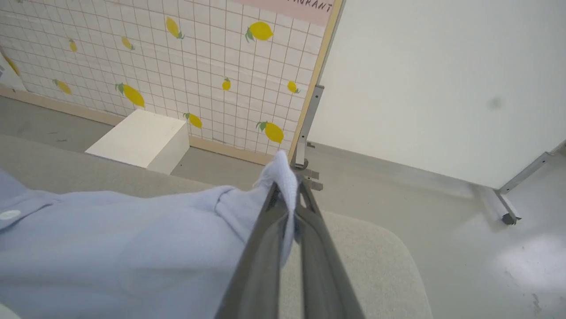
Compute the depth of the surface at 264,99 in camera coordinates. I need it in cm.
80.6
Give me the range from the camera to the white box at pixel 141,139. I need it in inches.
31.6
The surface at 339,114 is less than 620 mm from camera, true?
Nope.
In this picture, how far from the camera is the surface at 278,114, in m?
0.836
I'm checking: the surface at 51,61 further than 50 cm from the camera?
Yep.
